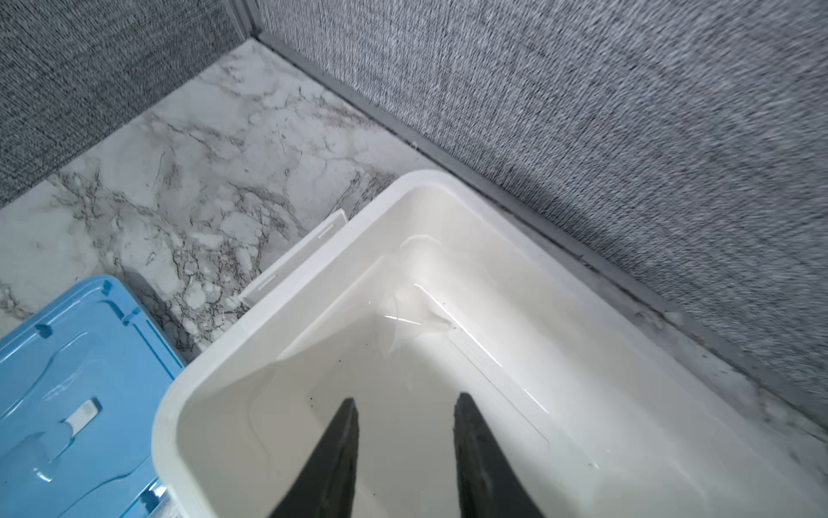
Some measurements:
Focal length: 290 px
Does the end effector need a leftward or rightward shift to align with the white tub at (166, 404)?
Left

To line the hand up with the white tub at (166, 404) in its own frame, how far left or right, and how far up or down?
Left: 5.0 in, then down: 2.1 in

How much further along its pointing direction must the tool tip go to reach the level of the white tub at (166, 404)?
1.7 in

